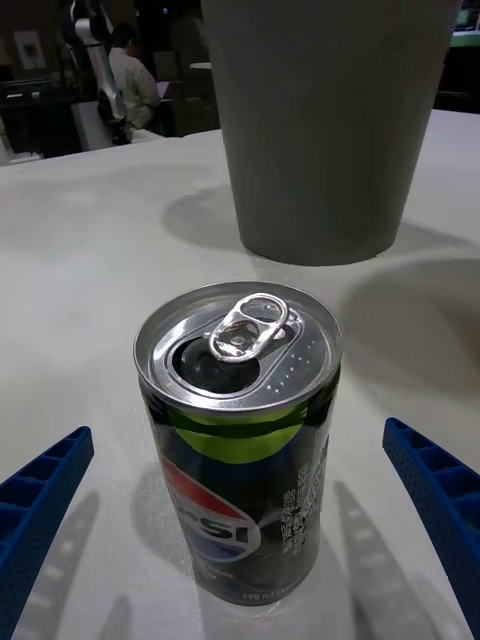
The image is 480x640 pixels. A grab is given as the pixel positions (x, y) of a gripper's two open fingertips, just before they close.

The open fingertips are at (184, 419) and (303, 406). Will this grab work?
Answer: No

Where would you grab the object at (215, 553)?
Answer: [[117, 421], [371, 403]]

